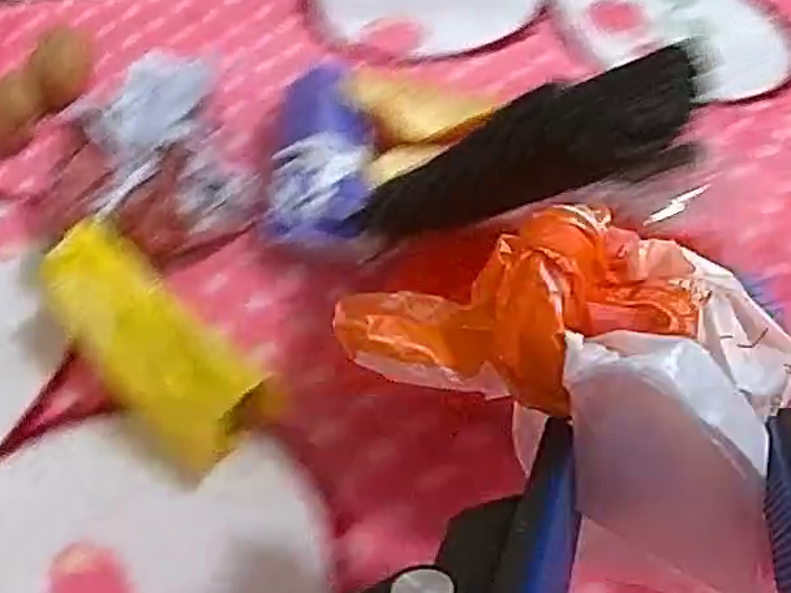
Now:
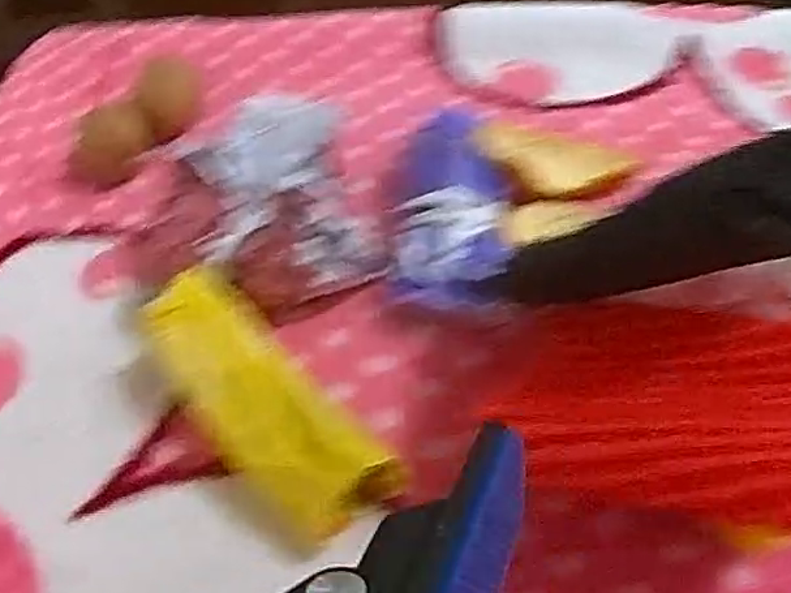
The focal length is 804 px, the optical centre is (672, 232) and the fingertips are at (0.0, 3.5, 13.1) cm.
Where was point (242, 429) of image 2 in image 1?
[133, 370]
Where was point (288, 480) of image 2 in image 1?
[175, 413]
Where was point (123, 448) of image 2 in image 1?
[25, 397]
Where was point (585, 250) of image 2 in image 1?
[440, 178]
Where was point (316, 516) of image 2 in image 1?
[202, 446]
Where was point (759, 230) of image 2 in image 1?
[594, 146]
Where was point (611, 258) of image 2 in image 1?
[464, 190]
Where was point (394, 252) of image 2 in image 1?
[269, 197]
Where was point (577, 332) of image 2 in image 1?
[436, 262]
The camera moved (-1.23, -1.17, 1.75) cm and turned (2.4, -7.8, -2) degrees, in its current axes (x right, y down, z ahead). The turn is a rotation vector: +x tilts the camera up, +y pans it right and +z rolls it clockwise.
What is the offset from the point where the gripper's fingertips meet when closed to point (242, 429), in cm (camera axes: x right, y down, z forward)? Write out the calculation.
Same point in image 1: (133, 370)
Lens distortion: too large to triangulate
Depth ≈ 18.8 cm
Right of the camera ≈ -11.5 cm
Down from the camera ≈ 5.3 cm
From the fingertips = (right, down, depth) - fingertips = (-11.5, 5.3, 18.8) - (0.0, 3.5, 13.1) = (-11.5, 1.8, 5.7) cm
If I closed now, would that point be between the fingertips? no
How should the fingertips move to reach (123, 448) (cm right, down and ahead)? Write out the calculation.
Same point in image 1: (25, 397)
Lens distortion: too large to triangulate
Depth ≈ 19.7 cm
Right of the camera ≈ -16.8 cm
Down from the camera ≈ 6.6 cm
From the fingertips = (right, down, depth) - fingertips = (-16.8, 6.6, 19.7) - (0.0, 3.5, 13.1) = (-16.8, 3.1, 6.6) cm
If I closed now, would that point be between the fingertips? no
